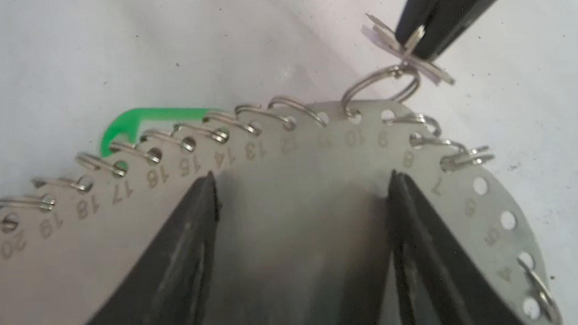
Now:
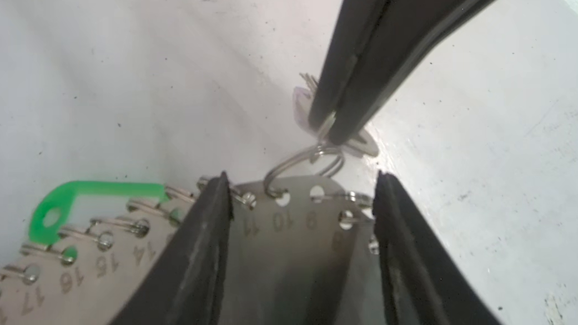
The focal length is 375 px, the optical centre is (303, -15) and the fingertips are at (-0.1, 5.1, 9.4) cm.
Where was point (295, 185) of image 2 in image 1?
[367, 108]
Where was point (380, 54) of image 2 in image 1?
out of view
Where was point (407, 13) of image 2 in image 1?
out of view
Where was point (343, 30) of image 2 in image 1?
out of view
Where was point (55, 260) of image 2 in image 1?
[142, 158]
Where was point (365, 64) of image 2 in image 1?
out of view
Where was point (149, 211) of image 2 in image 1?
[227, 121]
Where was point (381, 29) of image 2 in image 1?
out of view
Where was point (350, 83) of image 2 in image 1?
out of view
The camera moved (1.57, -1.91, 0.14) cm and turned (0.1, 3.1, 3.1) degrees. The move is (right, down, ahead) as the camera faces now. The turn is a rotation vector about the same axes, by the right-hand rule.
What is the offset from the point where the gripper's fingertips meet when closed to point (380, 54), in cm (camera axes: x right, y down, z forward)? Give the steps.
In image 1: out of view, so can't triangulate
Depth ≈ 7.8 cm
Right of the camera = (x − centre x) × depth / focal length = (380 − 303) × 7.8 / 375 = 1.6 cm
Down from the camera = (y − centre y) × depth / focal length = (54 − (-15)) × 7.8 / 375 = 1.4 cm
From the fingertips = (right, down, depth) − fingertips = (1.6, 1.4, 7.8) − (-0.1, 5.1, 9.4) = (1.7, -3.7, -1.6) cm
Would closing now pinch that exact spot? no
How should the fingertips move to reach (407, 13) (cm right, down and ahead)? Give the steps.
In image 1: out of view, so can't triangulate
Depth ≈ 7.4 cm
Right of the camera = (x − centre x) × depth / focal length = (407 − 303) × 7.4 / 375 = 2.1 cm
Down from the camera = (y − centre y) × depth / focal length = (13 − (-15)) × 7.4 / 375 = 0.6 cm
From the fingertips = (right, down, depth) − fingertips = (2.1, 0.6, 7.4) − (-0.1, 5.1, 9.4) = (2.2, -4.5, -2.0) cm
Would closing now pinch that exact spot? no
